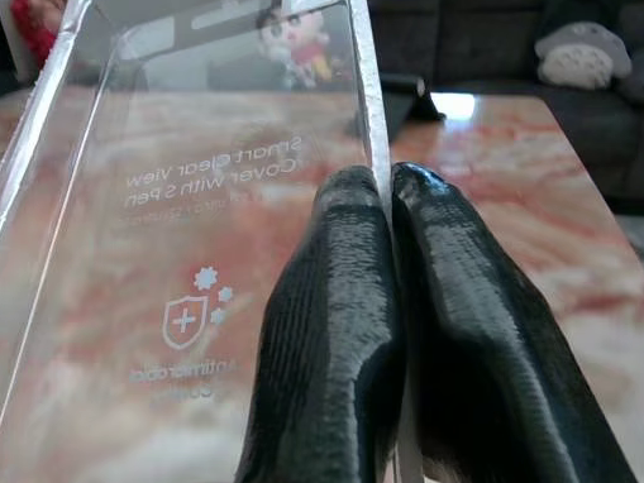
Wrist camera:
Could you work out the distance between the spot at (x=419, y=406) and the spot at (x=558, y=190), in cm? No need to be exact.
around 41 centimetres
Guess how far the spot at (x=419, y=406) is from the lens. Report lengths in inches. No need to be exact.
around 3 inches
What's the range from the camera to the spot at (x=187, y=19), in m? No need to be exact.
around 0.17 metres
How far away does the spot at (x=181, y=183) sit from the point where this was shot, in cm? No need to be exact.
around 15 centimetres
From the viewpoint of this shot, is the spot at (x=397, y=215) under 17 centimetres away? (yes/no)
yes
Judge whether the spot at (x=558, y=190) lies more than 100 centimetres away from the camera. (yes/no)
no
